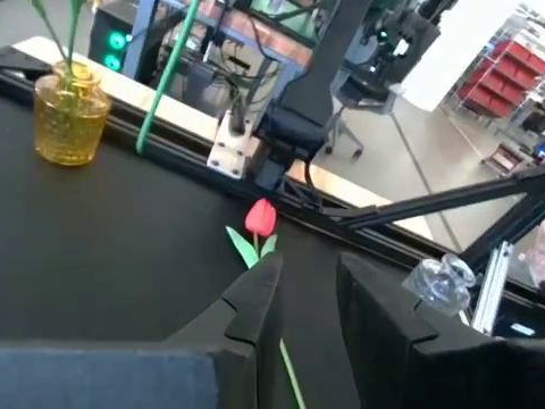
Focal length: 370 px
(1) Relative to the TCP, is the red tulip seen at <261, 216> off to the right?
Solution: No
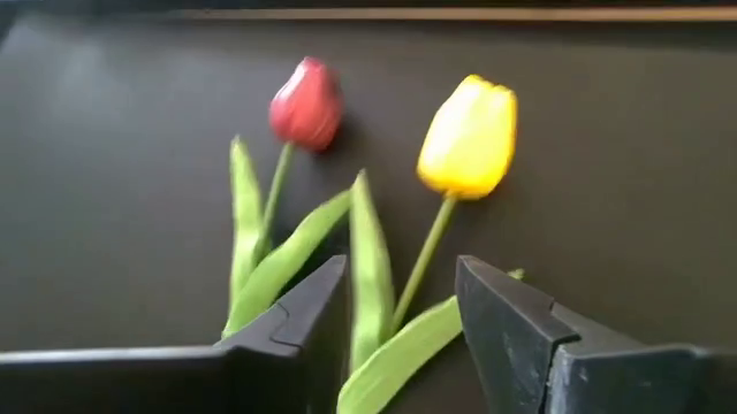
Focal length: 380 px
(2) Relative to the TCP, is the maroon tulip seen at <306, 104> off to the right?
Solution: No
